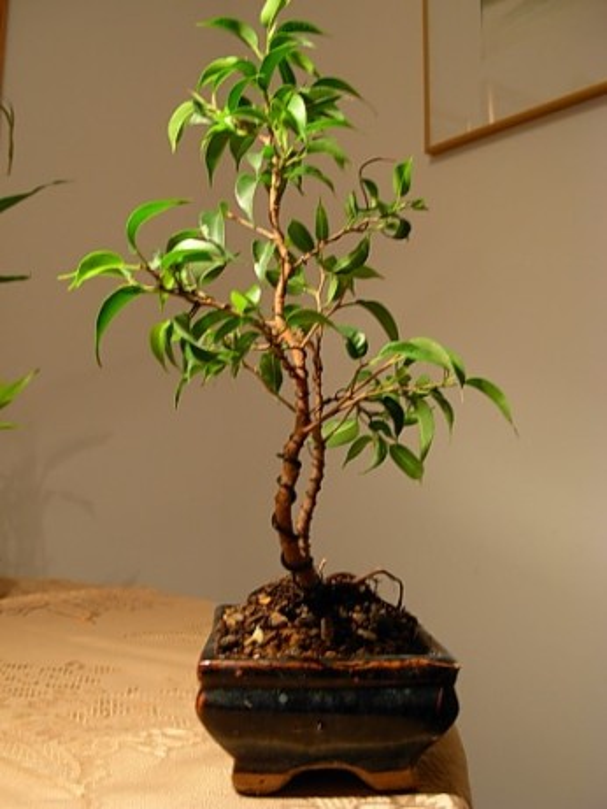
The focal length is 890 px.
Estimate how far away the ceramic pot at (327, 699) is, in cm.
52.7
